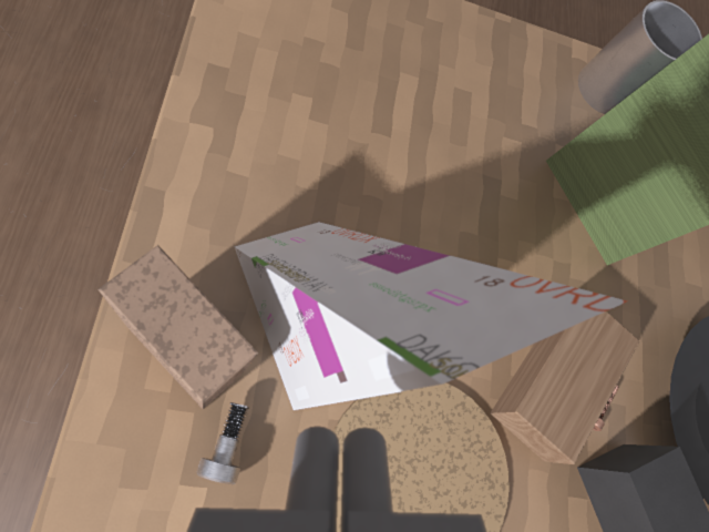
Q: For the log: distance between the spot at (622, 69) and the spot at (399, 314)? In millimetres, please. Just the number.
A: 307
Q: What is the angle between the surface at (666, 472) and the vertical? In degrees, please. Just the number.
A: 90
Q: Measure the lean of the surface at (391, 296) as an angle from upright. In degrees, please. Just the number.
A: 27
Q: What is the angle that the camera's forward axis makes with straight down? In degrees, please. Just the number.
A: 23
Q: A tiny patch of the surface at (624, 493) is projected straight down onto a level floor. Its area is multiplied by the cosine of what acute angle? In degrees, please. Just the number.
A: 90
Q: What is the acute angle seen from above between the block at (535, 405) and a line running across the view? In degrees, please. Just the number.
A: 51
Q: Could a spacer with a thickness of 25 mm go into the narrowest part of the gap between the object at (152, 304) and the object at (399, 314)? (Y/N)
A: N.
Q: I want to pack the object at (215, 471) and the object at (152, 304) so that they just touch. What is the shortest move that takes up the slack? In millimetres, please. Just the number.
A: 7
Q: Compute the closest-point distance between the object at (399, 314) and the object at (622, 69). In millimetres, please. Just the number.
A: 230
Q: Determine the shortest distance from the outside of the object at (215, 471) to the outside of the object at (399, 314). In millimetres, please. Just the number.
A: 21
